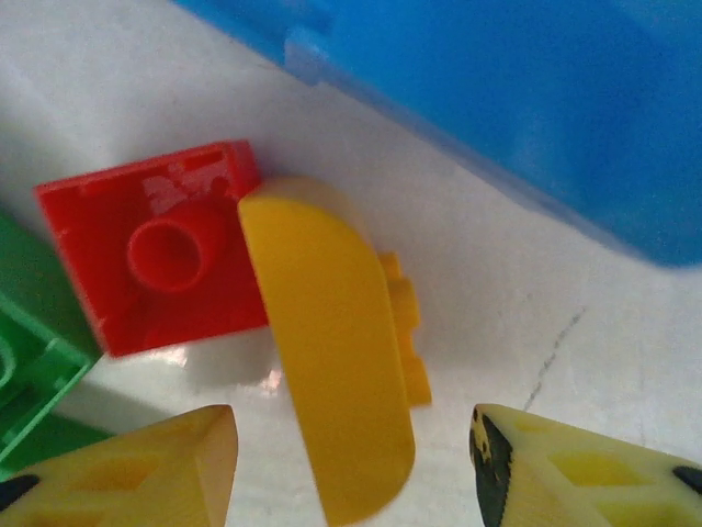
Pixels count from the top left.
(1) If the curved yellow brick at [330, 351] drifted to the left in the image and the red brick at [166, 258] didn't move, would the two get closer horizontally?
Solution: Yes
(2) If the curved yellow brick at [330, 351] and the red brick at [166, 258] swapped places, would the curved yellow brick at [330, 351] end up farther right in the picture?
Solution: No
